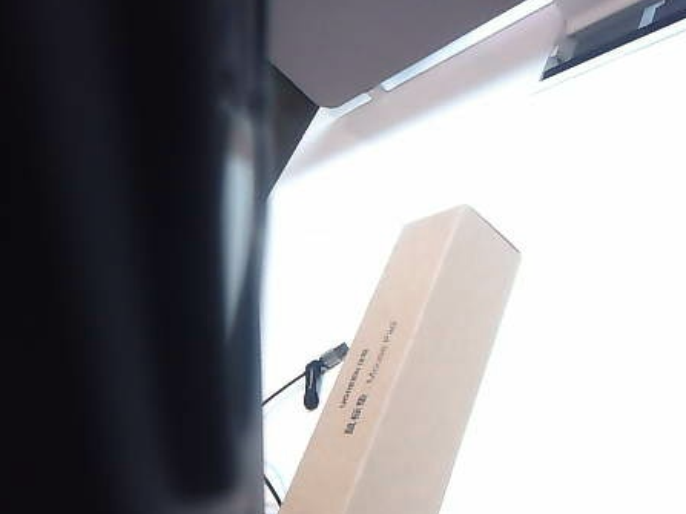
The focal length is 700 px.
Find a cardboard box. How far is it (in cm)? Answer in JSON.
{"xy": [361, 507], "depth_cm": 40.7}
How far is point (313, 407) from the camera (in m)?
0.618
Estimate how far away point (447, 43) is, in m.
0.845
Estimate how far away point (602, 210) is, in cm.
49.3
